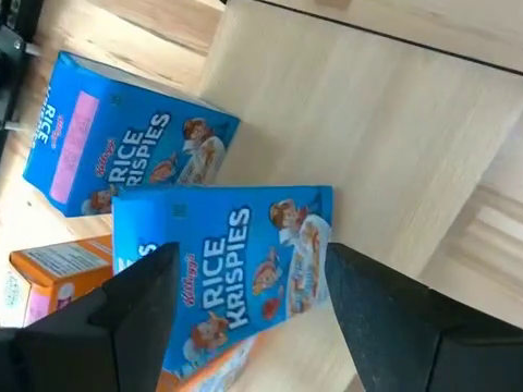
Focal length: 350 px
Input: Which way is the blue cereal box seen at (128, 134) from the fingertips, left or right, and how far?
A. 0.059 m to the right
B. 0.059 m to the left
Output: B.
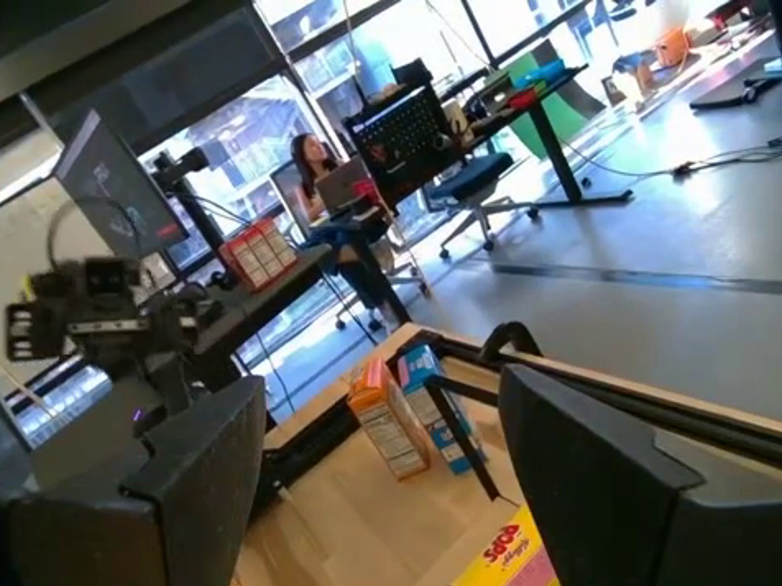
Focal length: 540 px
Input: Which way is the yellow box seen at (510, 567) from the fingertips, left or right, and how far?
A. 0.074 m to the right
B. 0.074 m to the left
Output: A.
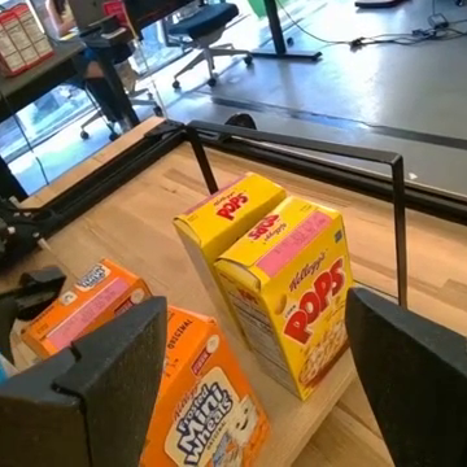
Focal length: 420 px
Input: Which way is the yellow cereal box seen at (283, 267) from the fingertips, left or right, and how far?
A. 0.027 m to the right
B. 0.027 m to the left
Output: A.
